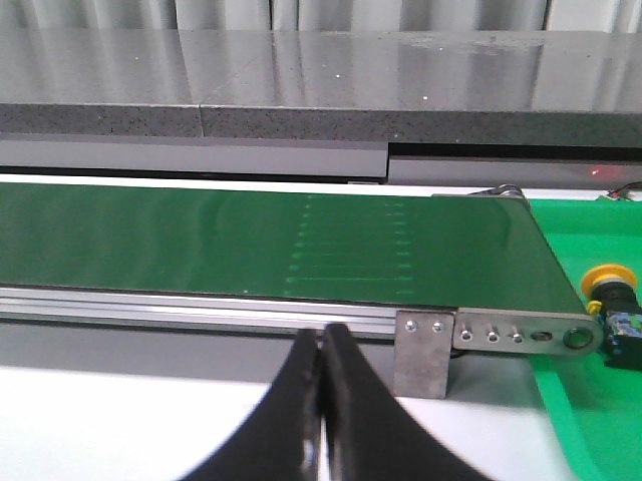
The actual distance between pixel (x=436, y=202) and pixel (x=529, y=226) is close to 7 cm.
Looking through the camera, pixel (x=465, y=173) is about 59 cm away.
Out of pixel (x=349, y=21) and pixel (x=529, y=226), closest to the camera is pixel (x=529, y=226).
